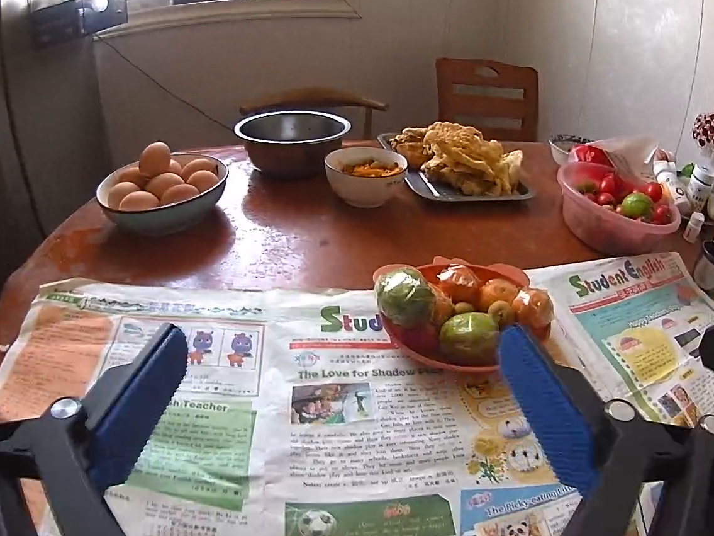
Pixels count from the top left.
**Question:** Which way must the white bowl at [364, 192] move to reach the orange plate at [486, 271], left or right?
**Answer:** right

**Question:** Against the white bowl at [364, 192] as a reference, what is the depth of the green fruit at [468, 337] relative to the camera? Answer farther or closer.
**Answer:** closer

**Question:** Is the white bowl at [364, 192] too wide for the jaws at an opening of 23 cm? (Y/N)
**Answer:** N

